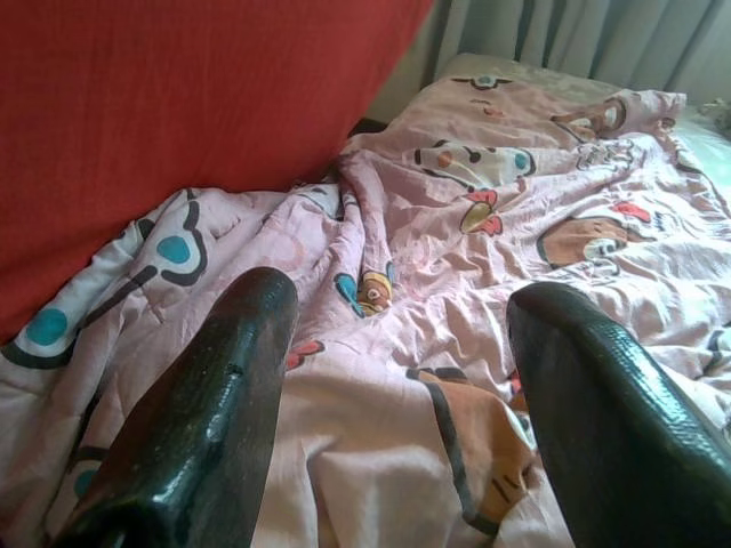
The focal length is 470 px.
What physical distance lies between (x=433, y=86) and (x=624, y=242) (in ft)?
2.172

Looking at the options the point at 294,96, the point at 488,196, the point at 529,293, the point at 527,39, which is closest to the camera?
the point at 529,293

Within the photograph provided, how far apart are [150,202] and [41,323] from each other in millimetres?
127

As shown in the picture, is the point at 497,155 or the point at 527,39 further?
the point at 527,39

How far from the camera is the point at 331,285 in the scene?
44.5cm

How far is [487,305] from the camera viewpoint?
0.470 metres

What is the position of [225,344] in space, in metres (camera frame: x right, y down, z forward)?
(-0.021, 0.010, 0.069)

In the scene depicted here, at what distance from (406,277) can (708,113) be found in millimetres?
1192

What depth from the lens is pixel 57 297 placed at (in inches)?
13.45

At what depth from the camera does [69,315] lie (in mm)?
344

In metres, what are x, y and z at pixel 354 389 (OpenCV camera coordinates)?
(-0.009, 0.077, 0.309)

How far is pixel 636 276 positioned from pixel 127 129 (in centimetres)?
58.3

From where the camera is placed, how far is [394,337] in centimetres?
39.7

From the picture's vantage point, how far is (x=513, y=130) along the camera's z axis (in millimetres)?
921

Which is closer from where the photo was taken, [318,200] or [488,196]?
[318,200]

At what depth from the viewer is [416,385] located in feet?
1.052

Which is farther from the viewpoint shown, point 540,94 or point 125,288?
point 540,94

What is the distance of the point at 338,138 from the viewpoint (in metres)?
0.720

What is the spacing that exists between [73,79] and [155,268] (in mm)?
169

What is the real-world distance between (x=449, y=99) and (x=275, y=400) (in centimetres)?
105.7

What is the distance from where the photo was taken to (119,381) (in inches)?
13.31

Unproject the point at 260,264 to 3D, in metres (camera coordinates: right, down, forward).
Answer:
(-0.100, -0.009, 0.429)

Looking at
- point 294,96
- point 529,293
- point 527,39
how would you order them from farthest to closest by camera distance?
point 527,39, point 294,96, point 529,293
